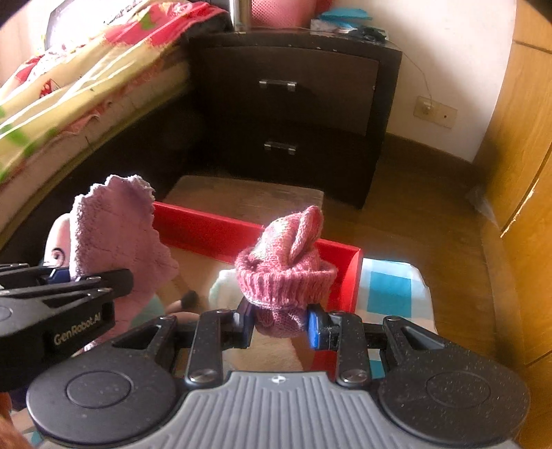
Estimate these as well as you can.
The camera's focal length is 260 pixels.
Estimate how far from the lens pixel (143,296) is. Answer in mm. About 176 millimetres
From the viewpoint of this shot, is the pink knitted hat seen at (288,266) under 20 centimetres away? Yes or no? Yes
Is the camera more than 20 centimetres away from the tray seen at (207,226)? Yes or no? Yes
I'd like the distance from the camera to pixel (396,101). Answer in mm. About 787 millimetres
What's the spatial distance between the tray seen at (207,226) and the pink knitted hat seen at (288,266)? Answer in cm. About 18.4 centimetres
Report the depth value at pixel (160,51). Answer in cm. About 43.4 centimetres
